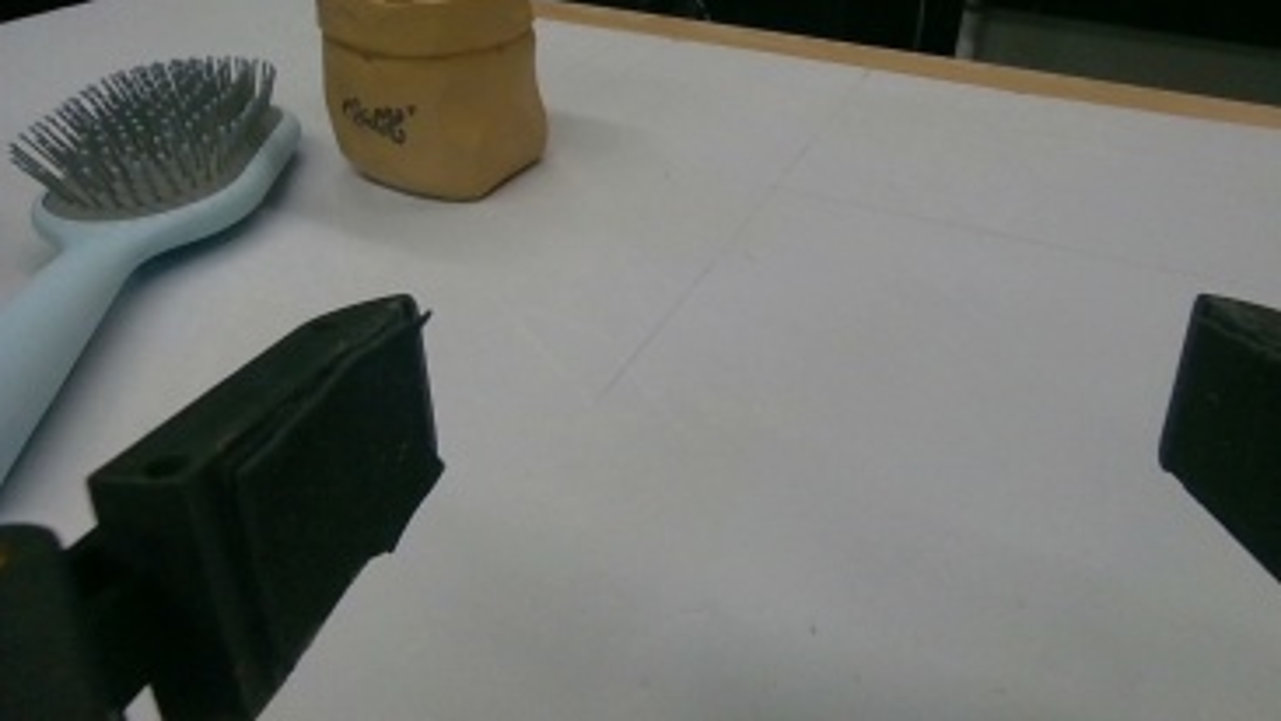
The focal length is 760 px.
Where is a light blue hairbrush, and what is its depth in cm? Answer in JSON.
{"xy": [155, 155], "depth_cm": 26.9}
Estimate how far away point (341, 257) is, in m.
0.27
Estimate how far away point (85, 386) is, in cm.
21.3
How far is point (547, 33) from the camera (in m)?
0.47
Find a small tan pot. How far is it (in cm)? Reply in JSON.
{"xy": [428, 40], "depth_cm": 26.0}
